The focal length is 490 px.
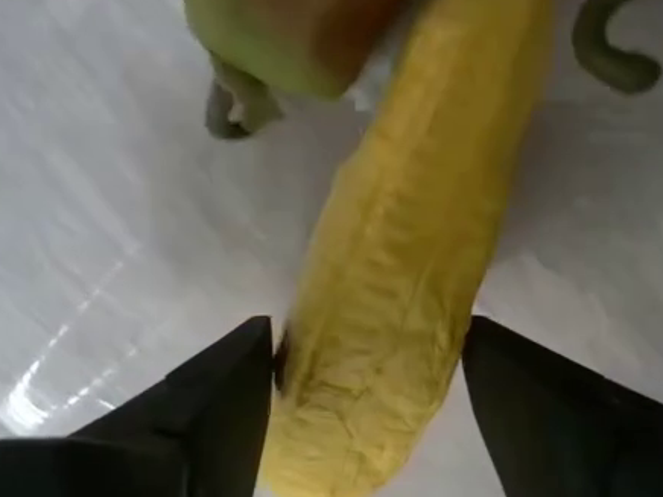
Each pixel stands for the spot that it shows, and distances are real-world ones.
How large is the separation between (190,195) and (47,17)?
5.2 centimetres

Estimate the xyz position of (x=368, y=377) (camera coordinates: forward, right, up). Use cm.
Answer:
(9.4, 0.7, -2.5)

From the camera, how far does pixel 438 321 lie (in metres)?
0.091

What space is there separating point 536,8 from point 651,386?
4.08 inches

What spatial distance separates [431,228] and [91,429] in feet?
0.196

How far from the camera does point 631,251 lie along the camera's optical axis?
4.54 inches

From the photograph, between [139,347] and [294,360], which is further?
[139,347]

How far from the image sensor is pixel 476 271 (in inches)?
3.61

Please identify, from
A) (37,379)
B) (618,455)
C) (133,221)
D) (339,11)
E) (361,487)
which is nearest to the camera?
(618,455)

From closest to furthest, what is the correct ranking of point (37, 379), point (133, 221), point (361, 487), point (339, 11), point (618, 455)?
point (618, 455), point (339, 11), point (361, 487), point (133, 221), point (37, 379)

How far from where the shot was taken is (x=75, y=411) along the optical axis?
6.64 inches

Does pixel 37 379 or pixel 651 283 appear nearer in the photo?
pixel 651 283

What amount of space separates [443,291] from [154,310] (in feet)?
0.302

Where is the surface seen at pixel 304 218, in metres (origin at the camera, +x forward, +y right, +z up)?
(0.125, -0.007, 0.008)

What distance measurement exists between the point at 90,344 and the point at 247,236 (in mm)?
69

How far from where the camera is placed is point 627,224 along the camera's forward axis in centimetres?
11.3

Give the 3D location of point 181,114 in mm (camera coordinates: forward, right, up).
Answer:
(119, -36, 32)

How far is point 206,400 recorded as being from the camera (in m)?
0.067

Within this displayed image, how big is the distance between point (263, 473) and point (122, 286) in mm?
71

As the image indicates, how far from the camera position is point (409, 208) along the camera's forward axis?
8.5cm

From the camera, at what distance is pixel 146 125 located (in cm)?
12.2

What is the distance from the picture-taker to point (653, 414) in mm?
64

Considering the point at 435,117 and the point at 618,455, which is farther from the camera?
the point at 435,117
